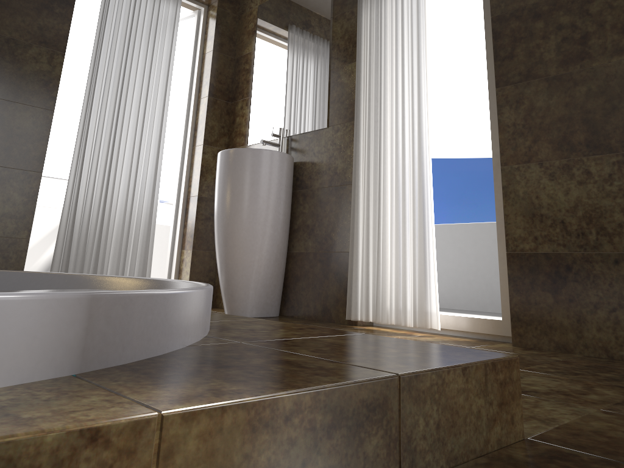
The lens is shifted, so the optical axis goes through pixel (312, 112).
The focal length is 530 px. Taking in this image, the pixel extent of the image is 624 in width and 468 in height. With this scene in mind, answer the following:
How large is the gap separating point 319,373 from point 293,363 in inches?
2.9

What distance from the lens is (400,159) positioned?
263 cm

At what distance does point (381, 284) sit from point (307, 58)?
149cm

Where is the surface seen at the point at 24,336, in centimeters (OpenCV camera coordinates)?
(-29, 23, 53)

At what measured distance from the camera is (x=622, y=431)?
0.92 m

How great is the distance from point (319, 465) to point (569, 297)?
1722 millimetres

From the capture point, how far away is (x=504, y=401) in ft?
2.71

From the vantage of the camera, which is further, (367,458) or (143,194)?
(143,194)

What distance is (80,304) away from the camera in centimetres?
60

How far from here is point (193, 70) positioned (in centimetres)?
397

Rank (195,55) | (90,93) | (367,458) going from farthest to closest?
(195,55) → (90,93) → (367,458)

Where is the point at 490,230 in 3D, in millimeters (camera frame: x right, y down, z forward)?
(1672, 1105, 4941)

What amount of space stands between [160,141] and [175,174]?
1.52 ft

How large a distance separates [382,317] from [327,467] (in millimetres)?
2007

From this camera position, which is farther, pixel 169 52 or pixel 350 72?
pixel 169 52

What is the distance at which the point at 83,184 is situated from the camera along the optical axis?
3012mm

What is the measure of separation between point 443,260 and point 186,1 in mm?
3449

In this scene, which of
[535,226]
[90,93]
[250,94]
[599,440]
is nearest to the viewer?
[599,440]

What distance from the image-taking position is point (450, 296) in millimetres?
5072

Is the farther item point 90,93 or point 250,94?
point 250,94

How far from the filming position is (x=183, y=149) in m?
3.79

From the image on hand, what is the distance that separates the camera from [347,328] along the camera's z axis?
8.12 feet

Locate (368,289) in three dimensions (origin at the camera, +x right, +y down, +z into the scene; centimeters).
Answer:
(27, 86, 255)
